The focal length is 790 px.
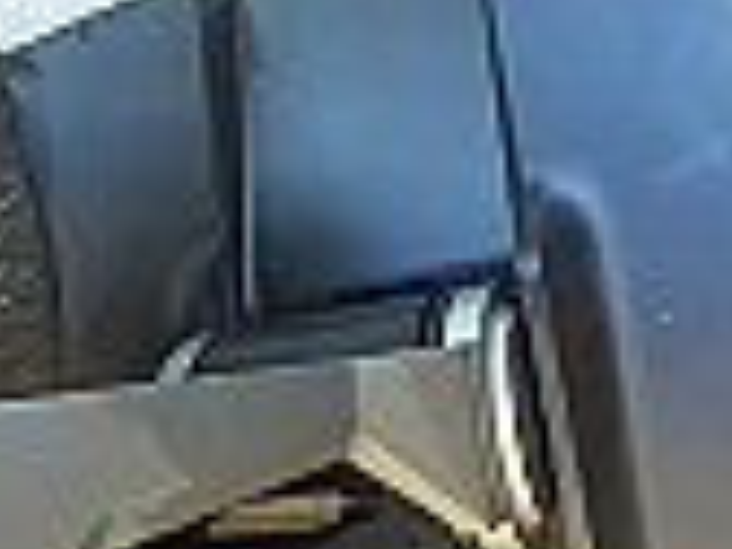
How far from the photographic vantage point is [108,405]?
189mm

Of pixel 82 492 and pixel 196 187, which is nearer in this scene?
pixel 82 492

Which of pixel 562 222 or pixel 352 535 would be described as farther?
pixel 562 222

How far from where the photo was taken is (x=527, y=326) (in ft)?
1.22

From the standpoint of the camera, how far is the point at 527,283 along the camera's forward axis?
14.85 inches

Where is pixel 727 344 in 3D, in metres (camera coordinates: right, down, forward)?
(0.172, 0.033, 0.364)

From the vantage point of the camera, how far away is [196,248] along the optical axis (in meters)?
0.52

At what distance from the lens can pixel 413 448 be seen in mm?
297

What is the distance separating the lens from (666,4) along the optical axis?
39.1 centimetres

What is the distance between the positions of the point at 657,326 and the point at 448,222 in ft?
0.46

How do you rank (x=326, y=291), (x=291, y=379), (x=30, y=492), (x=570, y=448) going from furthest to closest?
1. (x=326, y=291)
2. (x=570, y=448)
3. (x=291, y=379)
4. (x=30, y=492)

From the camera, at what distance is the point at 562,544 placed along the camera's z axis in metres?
0.36

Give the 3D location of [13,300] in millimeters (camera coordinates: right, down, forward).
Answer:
(-134, 10, 312)

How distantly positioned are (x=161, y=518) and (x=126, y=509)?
0.01 meters

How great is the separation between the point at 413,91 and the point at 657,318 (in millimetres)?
208

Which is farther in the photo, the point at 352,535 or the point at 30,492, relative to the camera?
the point at 352,535

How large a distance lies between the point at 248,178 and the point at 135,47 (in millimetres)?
123

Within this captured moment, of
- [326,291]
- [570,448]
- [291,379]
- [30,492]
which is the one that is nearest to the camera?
[30,492]

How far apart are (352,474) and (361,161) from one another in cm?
24.9

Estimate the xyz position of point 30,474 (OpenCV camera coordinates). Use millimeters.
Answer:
(-70, 42, 172)

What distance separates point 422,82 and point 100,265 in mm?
248

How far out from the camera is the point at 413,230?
47.7 cm

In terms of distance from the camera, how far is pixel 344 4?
0.52 meters
